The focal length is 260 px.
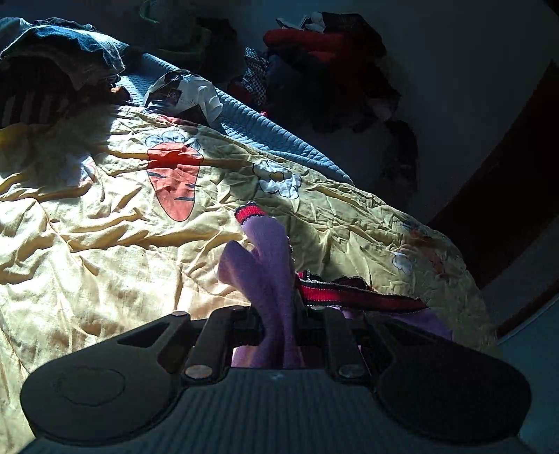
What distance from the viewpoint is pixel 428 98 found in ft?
4.84

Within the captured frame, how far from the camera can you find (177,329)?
7.8 centimetres

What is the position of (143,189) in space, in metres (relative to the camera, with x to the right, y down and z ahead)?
(-0.170, -0.055, 0.303)

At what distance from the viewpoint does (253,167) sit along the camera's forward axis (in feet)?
1.44

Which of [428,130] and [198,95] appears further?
[428,130]

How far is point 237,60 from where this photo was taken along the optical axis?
1.90m

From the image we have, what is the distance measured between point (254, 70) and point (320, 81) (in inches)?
14.01

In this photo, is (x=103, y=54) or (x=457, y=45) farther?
(x=457, y=45)

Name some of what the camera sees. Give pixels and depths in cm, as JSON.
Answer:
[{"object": "purple garment", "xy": [266, 265], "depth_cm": 13.0}, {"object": "blue blanket", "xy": [262, 133], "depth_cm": 58.1}, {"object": "wrinkled yellow quilt", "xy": [105, 227], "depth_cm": 24.1}]

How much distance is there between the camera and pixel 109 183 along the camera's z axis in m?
0.28

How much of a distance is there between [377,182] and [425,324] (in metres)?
1.35

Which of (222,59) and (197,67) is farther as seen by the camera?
(222,59)

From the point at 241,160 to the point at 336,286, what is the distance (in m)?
0.26

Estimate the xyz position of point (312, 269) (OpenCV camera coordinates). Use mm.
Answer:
(49, 51, 351)

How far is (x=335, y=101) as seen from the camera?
1228 millimetres

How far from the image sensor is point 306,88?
114.6cm

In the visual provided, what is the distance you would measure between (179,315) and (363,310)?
0.28 metres

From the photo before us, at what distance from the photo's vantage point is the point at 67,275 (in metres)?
0.19
